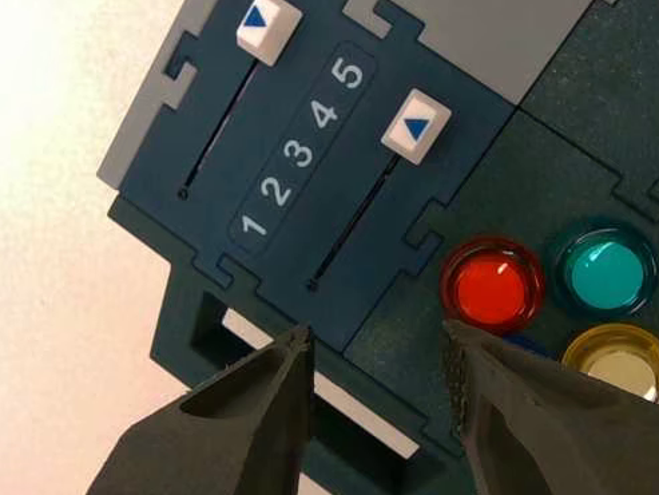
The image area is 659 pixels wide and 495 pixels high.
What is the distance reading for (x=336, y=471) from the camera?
0.210 meters

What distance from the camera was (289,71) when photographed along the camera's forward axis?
0.188 metres

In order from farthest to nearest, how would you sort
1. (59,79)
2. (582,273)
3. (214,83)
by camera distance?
1. (59,79)
2. (214,83)
3. (582,273)

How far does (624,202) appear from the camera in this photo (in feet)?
0.562

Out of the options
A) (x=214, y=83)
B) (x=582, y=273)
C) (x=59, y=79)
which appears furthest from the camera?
(x=59, y=79)

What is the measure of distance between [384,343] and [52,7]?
0.246 m

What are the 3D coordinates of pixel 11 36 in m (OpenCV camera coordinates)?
(-0.167, -0.111, 0.307)

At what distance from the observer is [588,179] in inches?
6.79

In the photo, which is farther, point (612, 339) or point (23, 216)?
point (23, 216)

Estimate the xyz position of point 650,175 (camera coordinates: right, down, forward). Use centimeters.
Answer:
(9.5, -2.1, 16.8)

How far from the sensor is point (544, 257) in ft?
0.590

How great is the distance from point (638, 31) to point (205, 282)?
0.159 m

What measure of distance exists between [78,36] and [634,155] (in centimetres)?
26.7

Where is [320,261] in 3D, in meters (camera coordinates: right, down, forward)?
(-0.003, 0.005, 0.197)

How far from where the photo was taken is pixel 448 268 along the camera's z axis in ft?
0.604

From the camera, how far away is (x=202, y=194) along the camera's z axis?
202 millimetres

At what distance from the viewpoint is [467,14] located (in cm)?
17.3

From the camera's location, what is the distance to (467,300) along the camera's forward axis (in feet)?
0.589

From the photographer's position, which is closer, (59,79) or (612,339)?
(612,339)

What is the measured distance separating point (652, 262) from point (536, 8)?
0.082m

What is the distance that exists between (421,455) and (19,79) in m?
0.277

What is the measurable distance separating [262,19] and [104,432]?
0.265 m

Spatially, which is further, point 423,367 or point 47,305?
point 47,305
